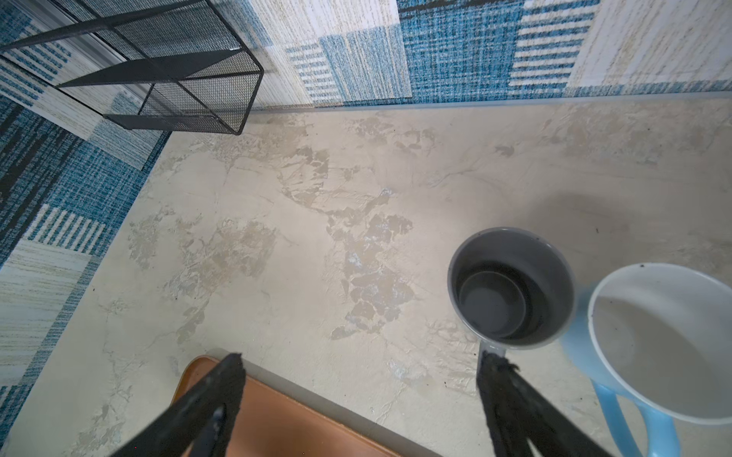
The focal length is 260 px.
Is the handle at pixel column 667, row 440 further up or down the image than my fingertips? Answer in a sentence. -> In the image, the handle at pixel column 667, row 440 appears further down.
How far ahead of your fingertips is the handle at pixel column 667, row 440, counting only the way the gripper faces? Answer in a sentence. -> In the pointing direction, the distance still to close between the jaws and the handle at pixel column 667, row 440 is 0.6 inches.
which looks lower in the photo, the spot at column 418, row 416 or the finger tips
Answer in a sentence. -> The spot at column 418, row 416 is lower in the photo.
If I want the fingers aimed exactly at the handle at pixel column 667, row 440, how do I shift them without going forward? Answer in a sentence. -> Aligning the claw with the handle at pixel column 667, row 440 in the gripper frame takes 6.8 inches to the right and 3.1 inches down.
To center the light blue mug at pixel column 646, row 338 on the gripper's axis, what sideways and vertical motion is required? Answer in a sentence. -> The alignment correction needed for the light blue mug at pixel column 646, row 338 in gripper coordinates is 9.8 inches to the right and 3.7 inches down.
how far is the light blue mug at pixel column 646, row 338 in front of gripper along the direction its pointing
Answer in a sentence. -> The gripper's remaining advance to be level with the light blue mug at pixel column 646, row 338 is 3.7 inches.
